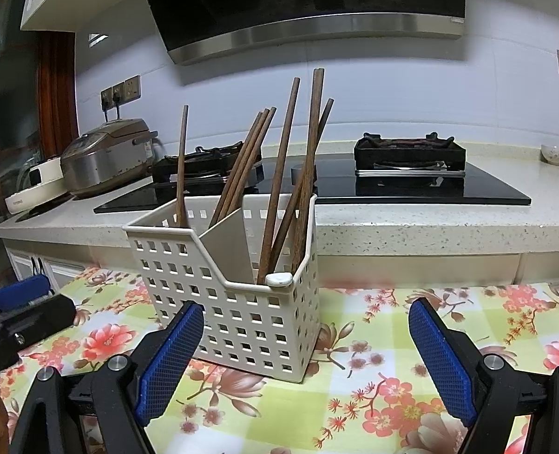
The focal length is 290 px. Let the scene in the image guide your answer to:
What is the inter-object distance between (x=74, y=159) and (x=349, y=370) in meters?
0.89

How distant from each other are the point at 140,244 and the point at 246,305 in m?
0.10

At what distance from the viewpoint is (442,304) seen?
0.950 ft

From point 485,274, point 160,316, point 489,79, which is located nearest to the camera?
point 160,316

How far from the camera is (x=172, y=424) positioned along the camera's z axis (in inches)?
7.45

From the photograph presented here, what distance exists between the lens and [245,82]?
0.85m

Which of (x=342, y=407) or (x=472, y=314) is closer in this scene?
(x=342, y=407)

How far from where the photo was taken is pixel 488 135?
27.16 inches

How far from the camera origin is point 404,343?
249 mm

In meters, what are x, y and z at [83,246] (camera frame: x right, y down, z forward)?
(-0.409, 0.039, 0.492)

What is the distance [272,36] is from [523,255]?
80.6 centimetres

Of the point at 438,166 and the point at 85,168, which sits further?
the point at 85,168

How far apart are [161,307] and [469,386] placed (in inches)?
9.82

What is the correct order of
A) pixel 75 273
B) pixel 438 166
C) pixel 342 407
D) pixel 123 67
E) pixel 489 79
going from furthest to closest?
1. pixel 123 67
2. pixel 489 79
3. pixel 75 273
4. pixel 438 166
5. pixel 342 407

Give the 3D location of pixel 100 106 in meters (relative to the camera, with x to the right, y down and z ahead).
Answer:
(-0.845, -0.549, 1.052)

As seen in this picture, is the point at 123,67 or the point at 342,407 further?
the point at 123,67

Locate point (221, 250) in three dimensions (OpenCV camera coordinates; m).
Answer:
(-0.048, 0.019, 0.234)

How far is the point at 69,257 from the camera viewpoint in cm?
54.4

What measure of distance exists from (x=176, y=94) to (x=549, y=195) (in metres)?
1.13

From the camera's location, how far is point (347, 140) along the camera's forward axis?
0.83 metres

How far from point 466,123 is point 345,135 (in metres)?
0.39

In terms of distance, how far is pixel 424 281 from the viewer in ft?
1.05

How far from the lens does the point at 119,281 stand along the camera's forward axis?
43.9cm
